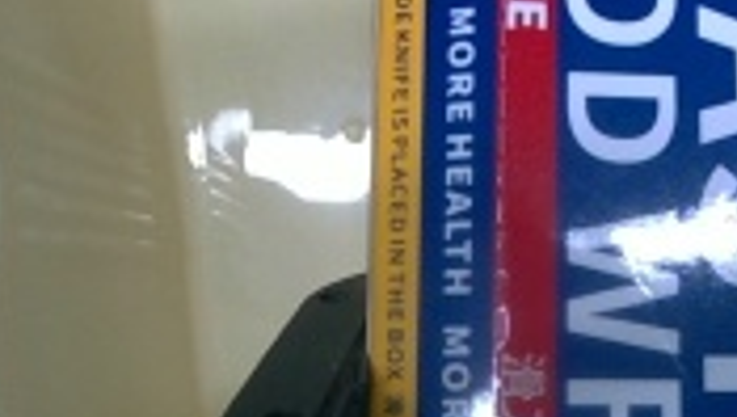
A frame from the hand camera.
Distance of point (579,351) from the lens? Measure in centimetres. I'd estimate 8.4 centimetres.
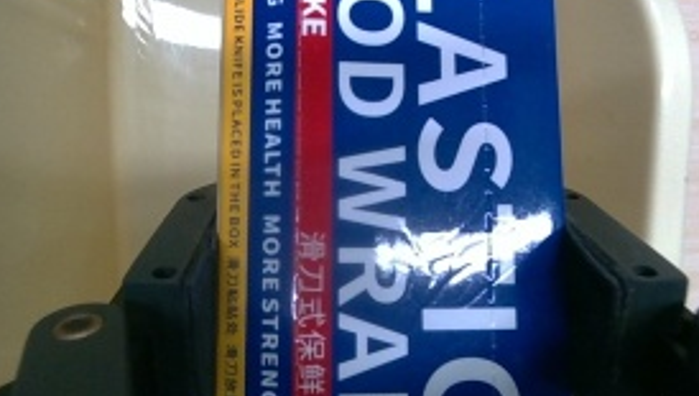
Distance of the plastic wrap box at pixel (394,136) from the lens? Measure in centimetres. I'd estimate 9.0 centimetres.
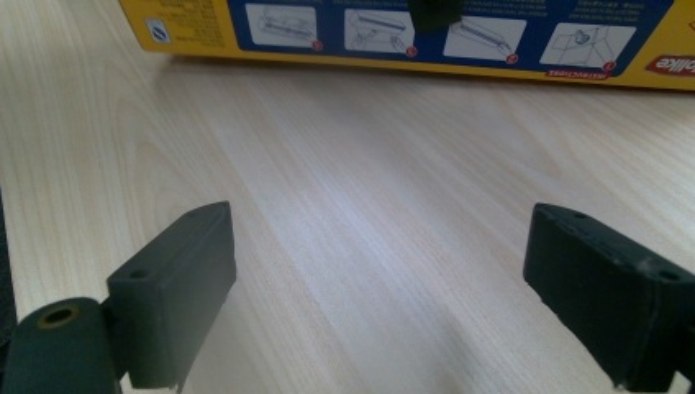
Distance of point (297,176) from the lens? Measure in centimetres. I'd estimate 18.0 centimetres.
